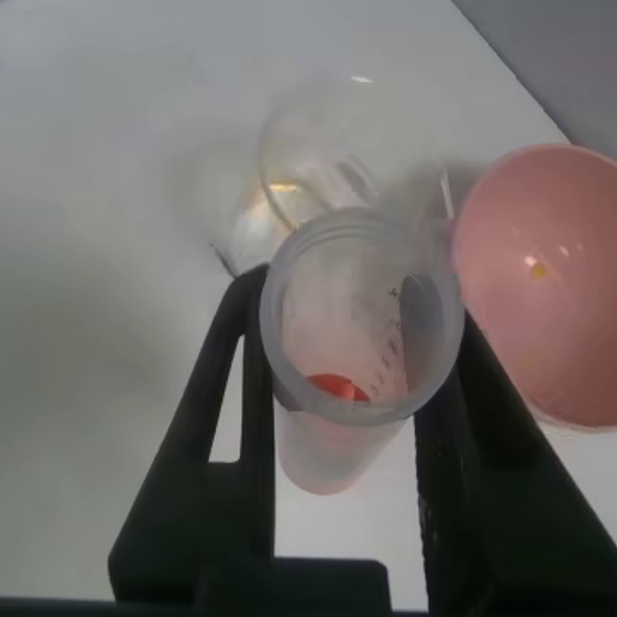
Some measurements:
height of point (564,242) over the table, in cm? 3.1 cm
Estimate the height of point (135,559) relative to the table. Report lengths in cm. 22.6 cm
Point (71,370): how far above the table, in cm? 0.0 cm
